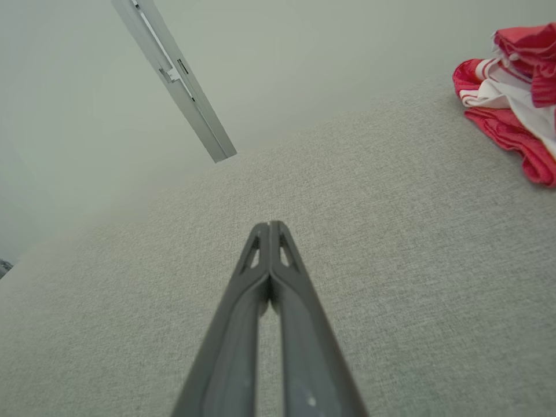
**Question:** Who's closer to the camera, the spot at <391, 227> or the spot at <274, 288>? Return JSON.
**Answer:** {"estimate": "spot at <274, 288>"}

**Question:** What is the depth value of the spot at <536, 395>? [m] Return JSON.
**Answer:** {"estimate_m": 0.126}

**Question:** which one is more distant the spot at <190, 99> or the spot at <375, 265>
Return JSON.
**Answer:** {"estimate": "spot at <190, 99>"}

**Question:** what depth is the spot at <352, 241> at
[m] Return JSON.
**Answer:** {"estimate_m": 0.218}

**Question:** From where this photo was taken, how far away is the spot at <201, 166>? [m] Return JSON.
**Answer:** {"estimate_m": 0.800}

